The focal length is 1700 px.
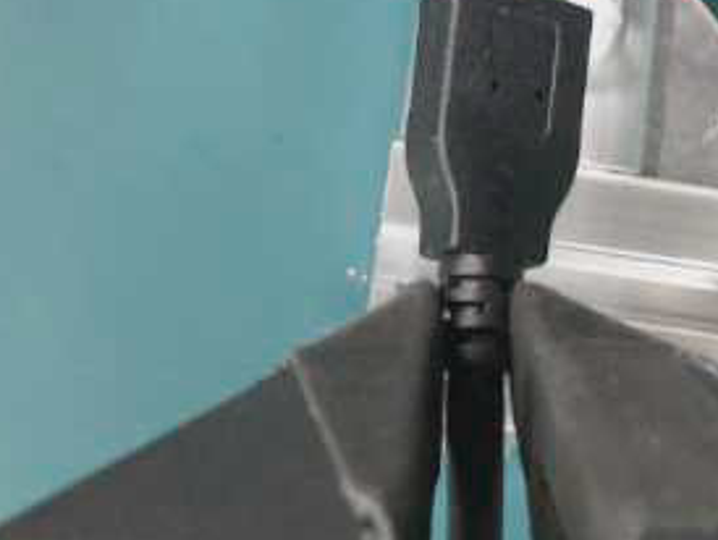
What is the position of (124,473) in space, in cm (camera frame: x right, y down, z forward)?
(-1.3, 1.1, 9.4)

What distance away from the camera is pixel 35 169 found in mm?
232

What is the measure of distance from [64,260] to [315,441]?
0.132 meters

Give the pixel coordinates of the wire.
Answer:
[496, 111]

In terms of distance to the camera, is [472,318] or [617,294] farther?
[617,294]

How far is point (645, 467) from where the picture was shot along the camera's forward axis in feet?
0.311

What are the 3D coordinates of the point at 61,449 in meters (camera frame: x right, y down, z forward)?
(-0.038, 0.023, 0.218)

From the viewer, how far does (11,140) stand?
0.233 metres

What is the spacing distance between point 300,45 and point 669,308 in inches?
2.70

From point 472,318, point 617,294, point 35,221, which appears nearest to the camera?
point 472,318

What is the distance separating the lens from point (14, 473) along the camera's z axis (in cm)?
21.7

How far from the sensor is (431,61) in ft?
0.533

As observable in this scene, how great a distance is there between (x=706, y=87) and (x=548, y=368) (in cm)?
10.2

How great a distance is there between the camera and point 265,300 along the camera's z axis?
0.226 metres

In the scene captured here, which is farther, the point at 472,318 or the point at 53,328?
the point at 53,328

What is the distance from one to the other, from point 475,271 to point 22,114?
9.7cm

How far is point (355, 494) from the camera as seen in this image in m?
0.090

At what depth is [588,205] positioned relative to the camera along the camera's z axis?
205 mm
